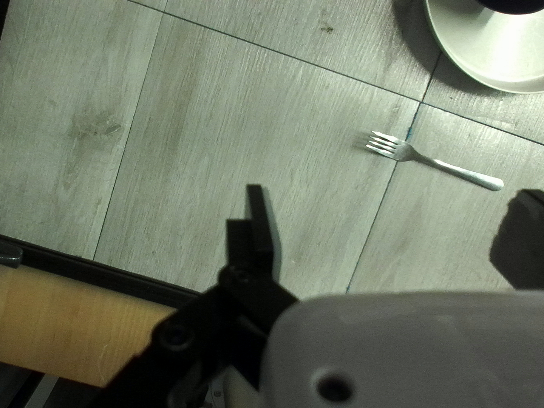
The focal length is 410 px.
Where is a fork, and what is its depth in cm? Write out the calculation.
Position in the image: (390, 146)
Opposite edges: (371, 139), (501, 187)
Size in the image = √((501 − 371)² + (187 − 139)²) = 139 px
Physical size ≈ 17.2 cm
Distance from the camera = focal length × physical size / size in the image = 410 × 17.2 / 139 = 50.7 cm
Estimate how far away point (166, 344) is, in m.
0.093
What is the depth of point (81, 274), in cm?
47.4
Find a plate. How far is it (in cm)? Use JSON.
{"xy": [516, 50], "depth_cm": 46.0}
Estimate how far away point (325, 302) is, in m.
0.079
